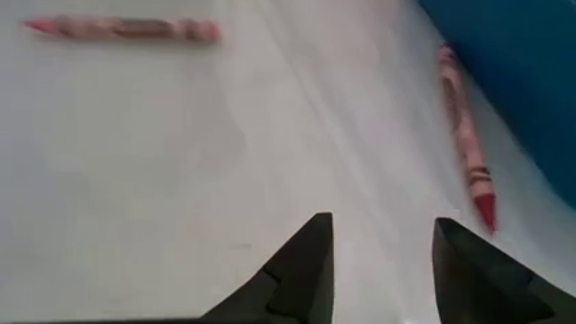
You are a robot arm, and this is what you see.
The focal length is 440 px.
[INFO] offset from gripper axis to the blue tray at 558,77: 6.2 centimetres to the right / 3.0 centimetres up
[INFO] tool tip to the blue tray at 558,77 along axis: 5.3 centimetres
